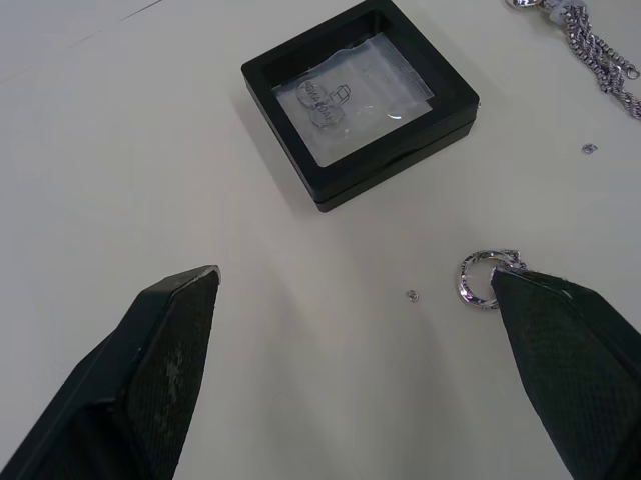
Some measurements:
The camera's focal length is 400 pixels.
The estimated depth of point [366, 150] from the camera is fourteen centimetres.
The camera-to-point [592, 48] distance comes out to sixteen centimetres.
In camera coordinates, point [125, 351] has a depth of six centimetres.
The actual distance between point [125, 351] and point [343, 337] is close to eight centimetres.
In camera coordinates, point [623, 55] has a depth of sixteen centimetres.
